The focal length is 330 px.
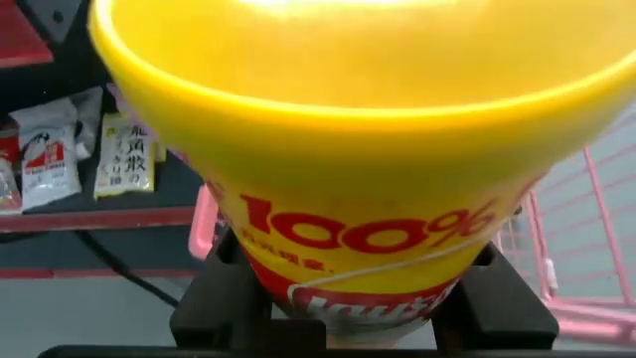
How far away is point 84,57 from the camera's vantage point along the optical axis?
0.655 m

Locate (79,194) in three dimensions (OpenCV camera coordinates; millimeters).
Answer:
(-473, 29, 653)

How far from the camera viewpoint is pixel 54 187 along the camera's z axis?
65.0 centimetres

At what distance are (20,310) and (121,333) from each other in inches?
15.49

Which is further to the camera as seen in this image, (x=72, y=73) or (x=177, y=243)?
(x=177, y=243)

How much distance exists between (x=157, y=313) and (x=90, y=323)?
228 mm

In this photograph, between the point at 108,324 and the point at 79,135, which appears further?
the point at 108,324

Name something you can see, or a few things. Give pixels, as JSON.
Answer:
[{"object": "chip can", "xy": [347, 170]}]

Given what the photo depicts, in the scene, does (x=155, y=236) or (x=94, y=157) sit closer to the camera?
(x=94, y=157)

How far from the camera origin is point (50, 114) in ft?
2.261

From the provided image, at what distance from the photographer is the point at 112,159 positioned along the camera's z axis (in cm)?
64.0

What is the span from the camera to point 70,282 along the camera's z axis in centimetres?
109.5

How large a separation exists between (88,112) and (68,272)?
0.634m

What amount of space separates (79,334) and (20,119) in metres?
0.724

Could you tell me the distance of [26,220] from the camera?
2.196ft

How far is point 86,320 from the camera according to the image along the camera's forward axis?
3.441 feet

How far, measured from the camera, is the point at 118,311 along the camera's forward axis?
1041mm

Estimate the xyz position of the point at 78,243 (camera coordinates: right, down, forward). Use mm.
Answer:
(-778, 207, 1064)
